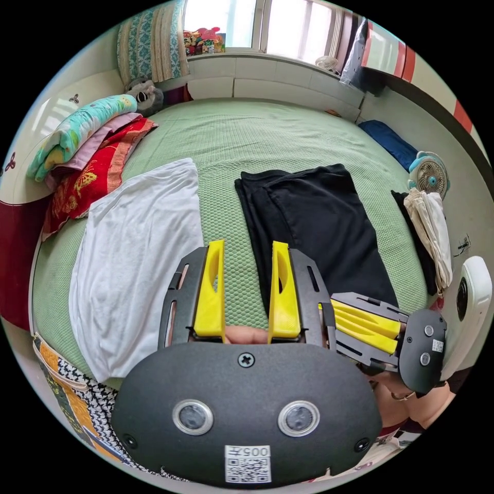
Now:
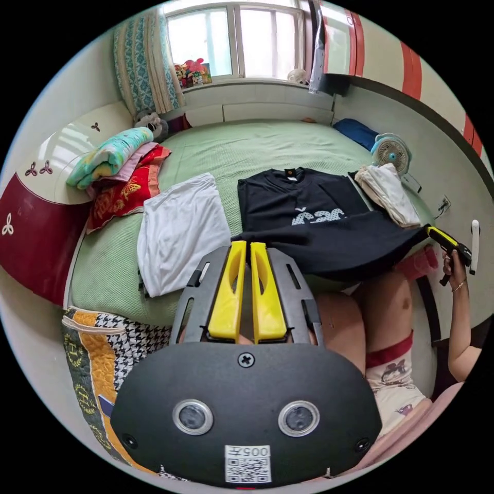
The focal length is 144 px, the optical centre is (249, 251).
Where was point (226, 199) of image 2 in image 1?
[214, 214]
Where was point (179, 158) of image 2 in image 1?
[164, 134]
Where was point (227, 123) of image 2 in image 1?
[236, 99]
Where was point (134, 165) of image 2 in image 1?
[97, 144]
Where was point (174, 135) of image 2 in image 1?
[169, 107]
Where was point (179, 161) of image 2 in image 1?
[161, 138]
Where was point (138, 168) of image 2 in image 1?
[102, 148]
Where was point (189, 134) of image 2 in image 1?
[188, 106]
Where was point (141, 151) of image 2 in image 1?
[113, 124]
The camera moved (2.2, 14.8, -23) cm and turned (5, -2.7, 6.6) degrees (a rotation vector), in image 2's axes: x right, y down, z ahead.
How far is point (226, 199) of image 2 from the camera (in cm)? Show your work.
In image 1: (214, 214)
Lens distortion: small
Without the rotation = (214, 214) rotated by (-5, 2.7, -6.6) degrees = (218, 231)
Parallax in y = 231 − 199 = 32 px
Pixels from centre = 231 − 251 = -20 px
Depth = (focal length × move down − pixels from centre × move ahead) ÷ parallax = (144 × 14.8 − (-20) × (-23)) ÷ 32 = (2131.2 − 460) ÷ 32 = 1671.2 ÷ 32 = 52.2 cm
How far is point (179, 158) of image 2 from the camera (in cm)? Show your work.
In image 1: (164, 134)
Lens distortion: too large to triangulate
Depth ≈ 76.4 cm
